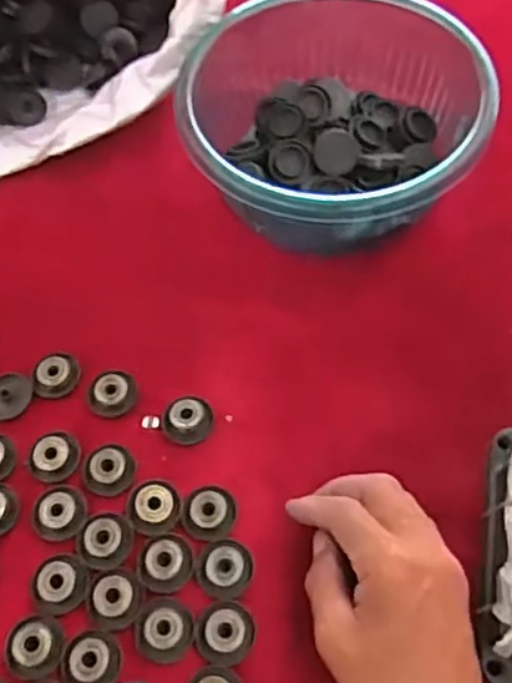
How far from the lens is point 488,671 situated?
381mm

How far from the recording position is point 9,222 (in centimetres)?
55.9

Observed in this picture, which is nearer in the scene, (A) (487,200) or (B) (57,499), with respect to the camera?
(B) (57,499)

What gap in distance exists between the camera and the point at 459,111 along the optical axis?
1.724 feet

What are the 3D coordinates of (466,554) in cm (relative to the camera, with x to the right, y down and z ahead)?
(11.6, 11.7, 40.2)

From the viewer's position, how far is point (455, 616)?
348 millimetres

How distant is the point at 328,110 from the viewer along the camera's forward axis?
0.559 meters

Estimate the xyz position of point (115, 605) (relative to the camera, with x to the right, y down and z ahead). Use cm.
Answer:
(-7.9, 14.7, 40.4)

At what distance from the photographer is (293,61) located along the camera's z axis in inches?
22.46

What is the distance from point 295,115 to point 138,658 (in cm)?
38.5

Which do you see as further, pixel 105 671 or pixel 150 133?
pixel 150 133

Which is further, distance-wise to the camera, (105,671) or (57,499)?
(57,499)

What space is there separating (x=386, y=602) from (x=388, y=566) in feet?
0.053

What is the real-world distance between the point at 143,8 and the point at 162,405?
365 mm

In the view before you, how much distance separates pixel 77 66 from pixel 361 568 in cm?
48.9

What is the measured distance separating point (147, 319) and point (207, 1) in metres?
0.244

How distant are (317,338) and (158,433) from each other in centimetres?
12.2

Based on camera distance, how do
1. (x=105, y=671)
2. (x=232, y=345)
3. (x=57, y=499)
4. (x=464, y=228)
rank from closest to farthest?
(x=105, y=671) → (x=57, y=499) → (x=232, y=345) → (x=464, y=228)

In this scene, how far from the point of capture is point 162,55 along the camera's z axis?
0.545 m

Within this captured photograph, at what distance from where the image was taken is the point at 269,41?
558 mm

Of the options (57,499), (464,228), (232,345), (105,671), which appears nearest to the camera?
(105,671)

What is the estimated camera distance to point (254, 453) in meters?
0.449

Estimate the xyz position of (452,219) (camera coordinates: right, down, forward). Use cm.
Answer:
(14.9, -9.2, 54.8)
